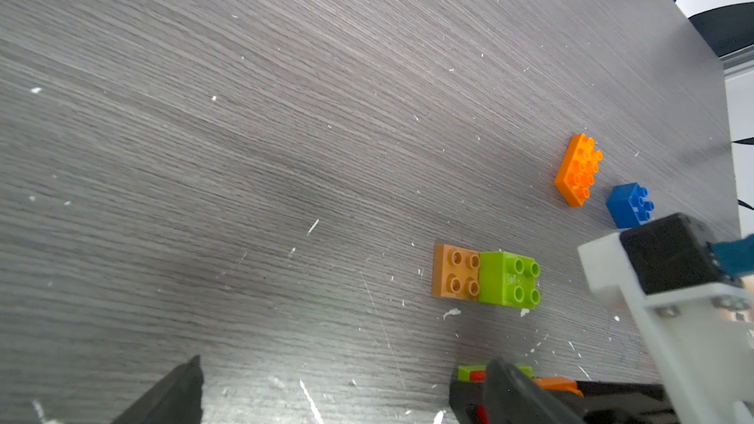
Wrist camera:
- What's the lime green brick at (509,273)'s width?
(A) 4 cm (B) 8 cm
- (A) 4 cm
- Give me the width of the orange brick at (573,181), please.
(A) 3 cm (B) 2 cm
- (A) 3 cm
